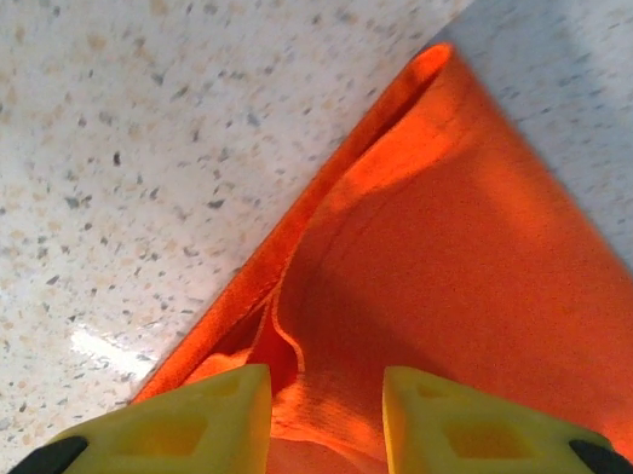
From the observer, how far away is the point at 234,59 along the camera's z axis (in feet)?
0.403

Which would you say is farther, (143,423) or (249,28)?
(249,28)

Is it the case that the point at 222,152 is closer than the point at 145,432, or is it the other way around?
the point at 145,432

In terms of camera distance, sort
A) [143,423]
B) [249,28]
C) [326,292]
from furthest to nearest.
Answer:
[326,292] > [249,28] > [143,423]

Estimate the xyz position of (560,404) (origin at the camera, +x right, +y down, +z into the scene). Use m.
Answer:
(0.110, 0.075, 0.213)

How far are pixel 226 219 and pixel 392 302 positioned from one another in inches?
2.53

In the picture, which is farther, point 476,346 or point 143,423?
point 476,346

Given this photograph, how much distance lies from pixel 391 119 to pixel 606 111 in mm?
93

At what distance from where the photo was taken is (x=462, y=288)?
172mm

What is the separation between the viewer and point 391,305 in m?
0.162

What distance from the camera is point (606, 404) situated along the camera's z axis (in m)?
0.222

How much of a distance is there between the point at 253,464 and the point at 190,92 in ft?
0.295

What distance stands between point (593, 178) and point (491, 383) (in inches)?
3.60

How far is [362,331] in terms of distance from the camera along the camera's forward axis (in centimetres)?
15.8

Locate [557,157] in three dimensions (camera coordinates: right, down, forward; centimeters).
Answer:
(8.9, -2.9, 17.1)

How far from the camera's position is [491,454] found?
2.83 inches

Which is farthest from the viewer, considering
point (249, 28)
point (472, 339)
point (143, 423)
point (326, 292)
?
point (472, 339)

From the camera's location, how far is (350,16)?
129 millimetres

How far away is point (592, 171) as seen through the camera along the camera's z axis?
179mm

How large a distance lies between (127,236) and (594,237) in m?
0.171

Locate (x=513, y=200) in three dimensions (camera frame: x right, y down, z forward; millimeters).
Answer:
(68, -13, 161)

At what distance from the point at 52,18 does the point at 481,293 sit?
0.157 metres

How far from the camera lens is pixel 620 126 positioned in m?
0.176
